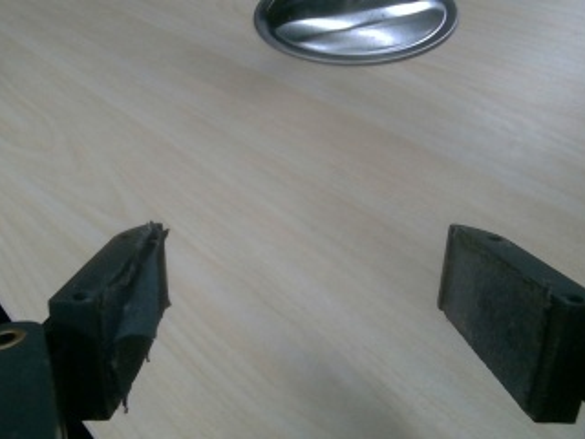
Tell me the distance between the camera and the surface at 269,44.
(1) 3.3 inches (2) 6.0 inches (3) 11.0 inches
(3)

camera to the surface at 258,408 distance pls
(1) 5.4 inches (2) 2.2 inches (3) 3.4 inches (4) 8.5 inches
(1)

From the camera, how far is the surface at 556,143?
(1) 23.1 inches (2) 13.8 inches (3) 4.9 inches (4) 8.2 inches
(4)

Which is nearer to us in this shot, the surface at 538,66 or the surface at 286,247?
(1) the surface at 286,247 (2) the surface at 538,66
(1)

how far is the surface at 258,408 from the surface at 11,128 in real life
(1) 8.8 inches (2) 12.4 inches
(1)

